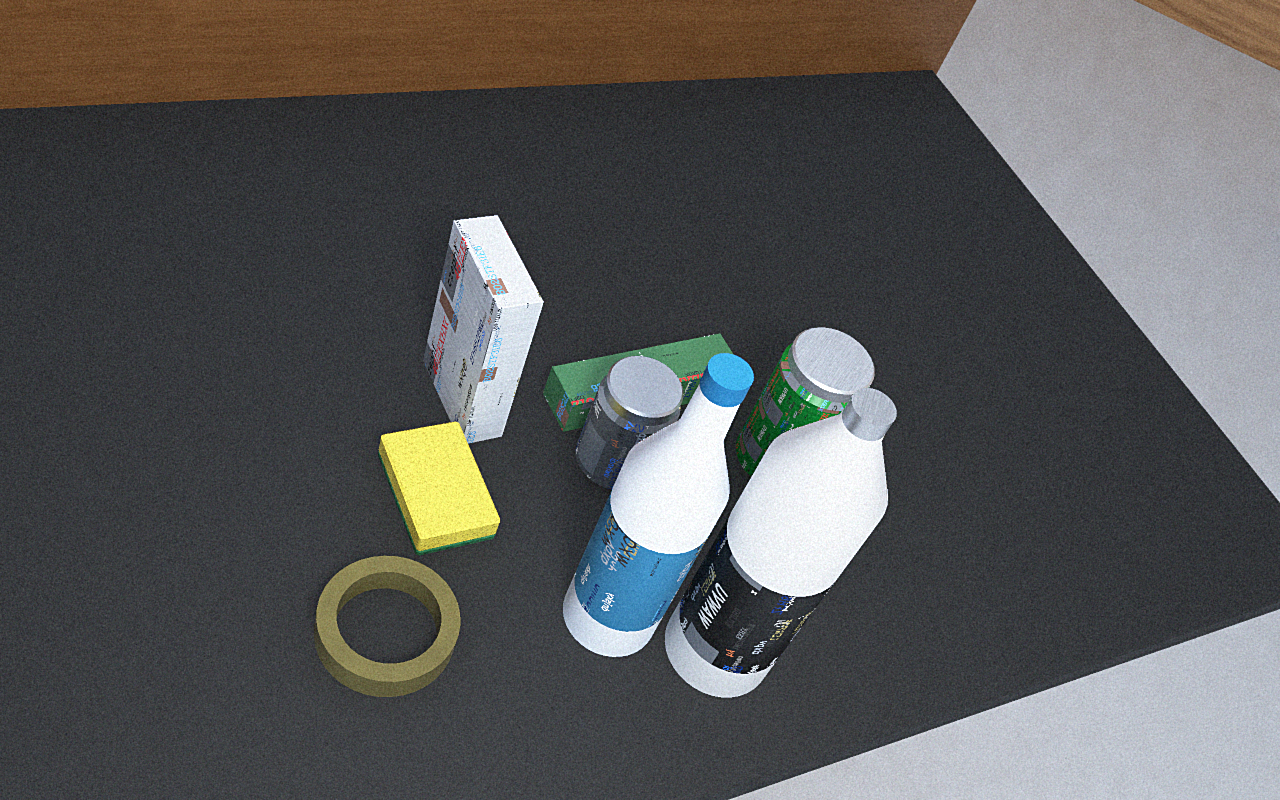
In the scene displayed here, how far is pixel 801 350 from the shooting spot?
104.3 cm

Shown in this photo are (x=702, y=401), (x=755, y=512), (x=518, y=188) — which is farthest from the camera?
(x=518, y=188)

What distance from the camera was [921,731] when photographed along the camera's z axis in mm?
1038

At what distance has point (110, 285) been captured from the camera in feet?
3.518

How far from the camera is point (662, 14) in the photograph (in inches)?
55.19

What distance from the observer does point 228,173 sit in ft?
3.918

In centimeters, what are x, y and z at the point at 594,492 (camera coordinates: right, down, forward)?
(-3.9, 7.9, 107.3)

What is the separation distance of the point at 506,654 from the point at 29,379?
0.436 m

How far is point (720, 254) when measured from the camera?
131.4 centimetres

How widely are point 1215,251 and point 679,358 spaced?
219.6cm

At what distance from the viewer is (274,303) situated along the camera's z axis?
3.638 ft

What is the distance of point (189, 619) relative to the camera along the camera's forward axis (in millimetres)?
902

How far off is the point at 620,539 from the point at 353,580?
0.209 m

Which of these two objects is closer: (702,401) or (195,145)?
(702,401)

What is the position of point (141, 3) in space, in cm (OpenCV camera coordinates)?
(-45.2, -36.0, 114.1)

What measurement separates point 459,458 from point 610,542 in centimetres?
19.3

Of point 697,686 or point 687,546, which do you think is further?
point 697,686
